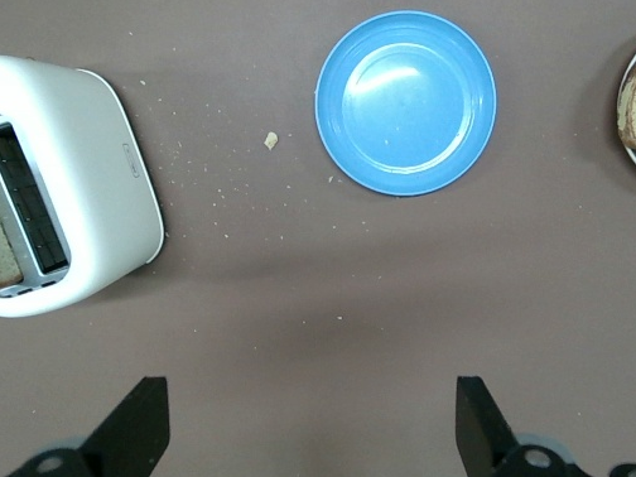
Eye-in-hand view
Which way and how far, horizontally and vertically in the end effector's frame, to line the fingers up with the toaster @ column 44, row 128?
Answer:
23.8 centimetres to the left and 10.3 centimetres up
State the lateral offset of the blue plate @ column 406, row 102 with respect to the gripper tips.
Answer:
7.9 centimetres to the right
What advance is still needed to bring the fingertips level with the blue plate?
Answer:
approx. 39.5 centimetres
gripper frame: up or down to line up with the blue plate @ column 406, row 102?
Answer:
up
